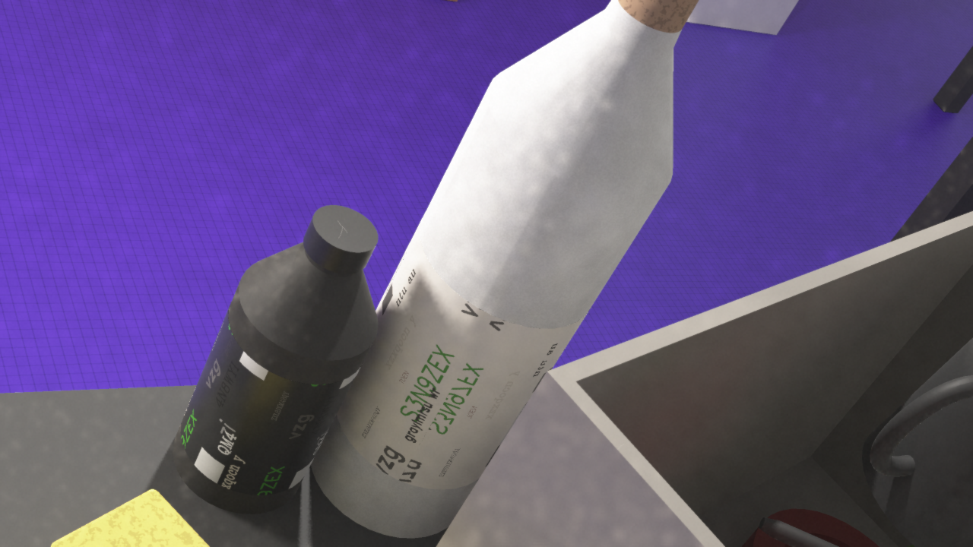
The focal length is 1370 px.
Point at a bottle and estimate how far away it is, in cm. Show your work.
Position in the image: (280, 367)
Endpoints: (221, 326), (348, 390)
Size in the image = √((348 − 221)² + (390 − 326)²) = 142 px
Actual size ≈ 6.4 cm
Distance = focal length × actual size ÷ size in the image = 1370 × 6.4 ÷ 142 = 61.7 cm
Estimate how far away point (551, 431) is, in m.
0.486
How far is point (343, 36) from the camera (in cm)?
226.7
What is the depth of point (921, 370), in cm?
81.5
